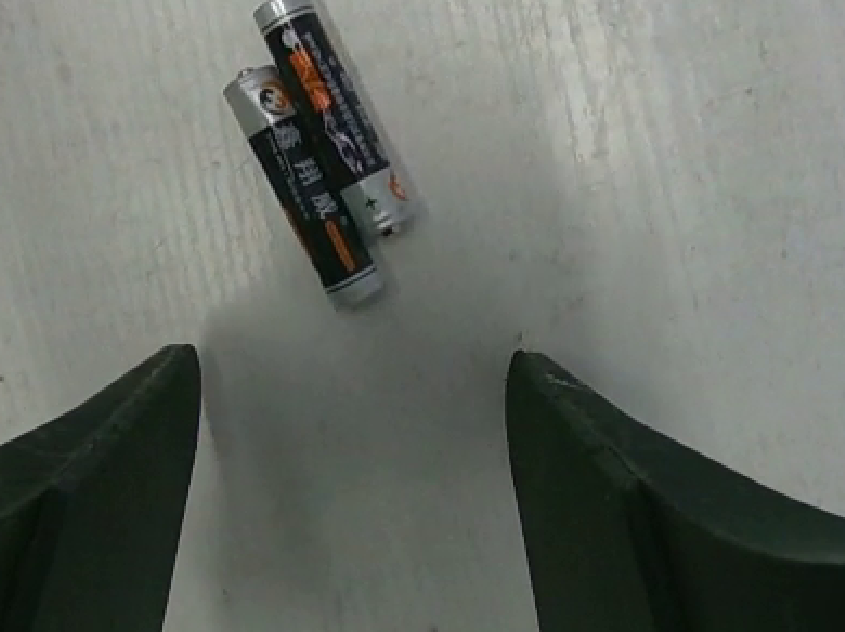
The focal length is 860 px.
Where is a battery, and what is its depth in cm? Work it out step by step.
Position in the image: (280, 137)
Edges: (246, 71), (364, 300)
Size in pixels = √((364 − 246)² + (300 − 71)²) = 258 px
Actual size ≈ 4.4 cm
Depth = focal length × actual size ÷ size in pixels = 860 × 4.4 ÷ 258 = 14.7 cm
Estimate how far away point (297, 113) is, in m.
0.143
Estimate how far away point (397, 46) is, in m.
0.145
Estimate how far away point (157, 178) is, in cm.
15.3
